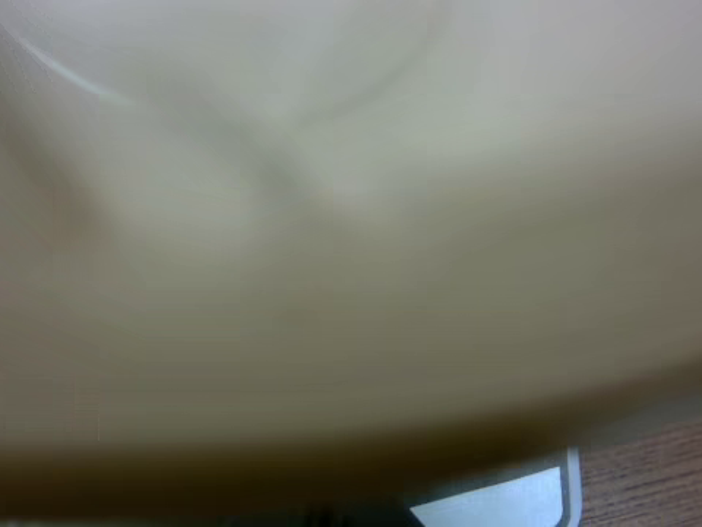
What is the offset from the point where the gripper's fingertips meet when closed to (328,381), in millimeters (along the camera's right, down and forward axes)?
(-2, -3, 30)

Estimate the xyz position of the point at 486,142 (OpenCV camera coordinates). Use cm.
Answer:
(4.1, -3.6, 14.5)

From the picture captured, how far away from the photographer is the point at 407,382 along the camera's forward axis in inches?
5.13

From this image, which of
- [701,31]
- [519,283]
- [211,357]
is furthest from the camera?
[701,31]

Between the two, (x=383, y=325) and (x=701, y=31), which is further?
(x=701, y=31)

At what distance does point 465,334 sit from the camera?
0.14m

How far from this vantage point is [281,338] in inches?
4.91

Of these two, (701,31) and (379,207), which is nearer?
(379,207)

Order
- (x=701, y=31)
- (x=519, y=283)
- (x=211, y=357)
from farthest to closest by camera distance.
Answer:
(x=701, y=31)
(x=519, y=283)
(x=211, y=357)

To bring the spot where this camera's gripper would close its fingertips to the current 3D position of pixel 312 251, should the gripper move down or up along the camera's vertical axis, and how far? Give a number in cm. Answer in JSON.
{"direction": "up", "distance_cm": 3.7}

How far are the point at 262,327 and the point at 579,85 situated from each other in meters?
0.13

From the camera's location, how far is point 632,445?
0.15 m

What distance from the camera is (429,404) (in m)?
0.13

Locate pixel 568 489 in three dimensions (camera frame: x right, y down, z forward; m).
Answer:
(0.054, 0.057, 0.120)

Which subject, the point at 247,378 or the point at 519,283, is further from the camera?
the point at 519,283

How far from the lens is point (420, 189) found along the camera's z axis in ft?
0.46

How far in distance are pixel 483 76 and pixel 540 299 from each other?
2.74 inches

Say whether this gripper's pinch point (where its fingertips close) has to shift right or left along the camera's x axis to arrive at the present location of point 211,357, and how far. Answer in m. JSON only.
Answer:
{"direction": "left", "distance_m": 0.031}

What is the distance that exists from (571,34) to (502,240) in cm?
7.5

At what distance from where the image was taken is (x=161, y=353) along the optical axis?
11.6 centimetres

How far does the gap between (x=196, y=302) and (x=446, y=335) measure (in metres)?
0.07

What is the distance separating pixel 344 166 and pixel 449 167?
0.03m

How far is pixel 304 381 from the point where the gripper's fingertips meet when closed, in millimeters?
30

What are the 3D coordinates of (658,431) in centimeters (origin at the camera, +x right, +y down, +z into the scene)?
(9.6, 5.2, 14.9)

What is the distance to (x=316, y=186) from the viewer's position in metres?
0.13

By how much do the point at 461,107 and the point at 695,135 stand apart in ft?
0.31

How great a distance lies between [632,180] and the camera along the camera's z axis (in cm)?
15.9
